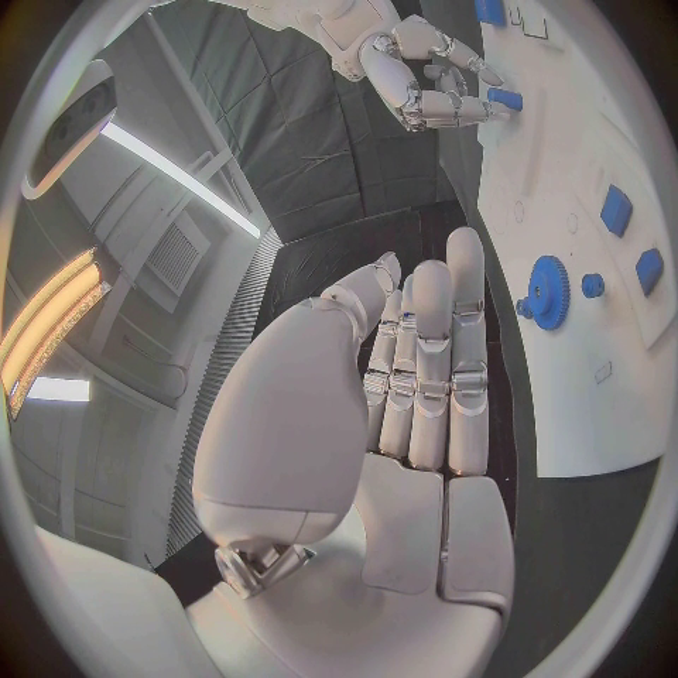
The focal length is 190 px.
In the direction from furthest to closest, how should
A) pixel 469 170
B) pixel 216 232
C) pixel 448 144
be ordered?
pixel 216 232 > pixel 448 144 > pixel 469 170

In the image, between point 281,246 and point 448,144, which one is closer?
point 448,144

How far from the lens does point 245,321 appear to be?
1.26 meters

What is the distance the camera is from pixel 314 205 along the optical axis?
116.3 cm

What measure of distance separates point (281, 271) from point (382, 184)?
812mm

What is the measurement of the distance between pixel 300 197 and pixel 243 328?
81.1 centimetres

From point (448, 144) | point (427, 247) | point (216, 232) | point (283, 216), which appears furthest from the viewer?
point (216, 232)

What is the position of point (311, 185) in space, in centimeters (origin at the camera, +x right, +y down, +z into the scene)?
(-19.8, -78.3, 105.6)

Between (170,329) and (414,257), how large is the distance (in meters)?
1.95

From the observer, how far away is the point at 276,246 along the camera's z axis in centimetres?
151.3

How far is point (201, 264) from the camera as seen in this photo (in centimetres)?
154.7

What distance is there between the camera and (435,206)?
1.02 metres

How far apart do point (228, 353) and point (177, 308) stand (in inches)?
31.32

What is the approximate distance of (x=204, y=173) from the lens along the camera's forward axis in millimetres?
1219

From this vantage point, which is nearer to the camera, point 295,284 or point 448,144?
point 448,144

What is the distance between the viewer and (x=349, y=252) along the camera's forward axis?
1.09m

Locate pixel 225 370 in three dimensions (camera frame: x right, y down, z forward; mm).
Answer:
(-788, 164, 1139)

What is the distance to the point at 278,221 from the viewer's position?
1.26 m

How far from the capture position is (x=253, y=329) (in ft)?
3.83

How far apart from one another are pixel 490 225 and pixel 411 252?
73.3cm

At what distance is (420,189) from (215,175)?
2.03 metres

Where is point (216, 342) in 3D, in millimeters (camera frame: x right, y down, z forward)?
(-986, 14, 1312)

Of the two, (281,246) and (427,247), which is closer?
(427,247)
